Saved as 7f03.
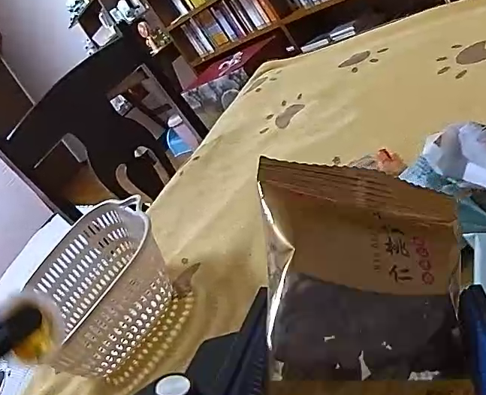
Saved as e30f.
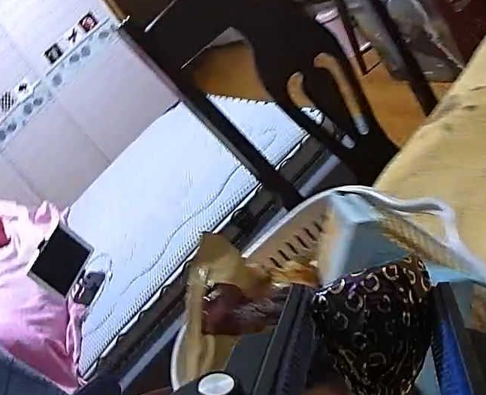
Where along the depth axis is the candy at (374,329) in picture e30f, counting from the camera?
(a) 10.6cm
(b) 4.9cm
a
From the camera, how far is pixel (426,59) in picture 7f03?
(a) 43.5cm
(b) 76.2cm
a
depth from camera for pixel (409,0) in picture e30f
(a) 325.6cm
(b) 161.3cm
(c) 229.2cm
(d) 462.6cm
b
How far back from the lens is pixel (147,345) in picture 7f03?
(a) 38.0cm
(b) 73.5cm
a
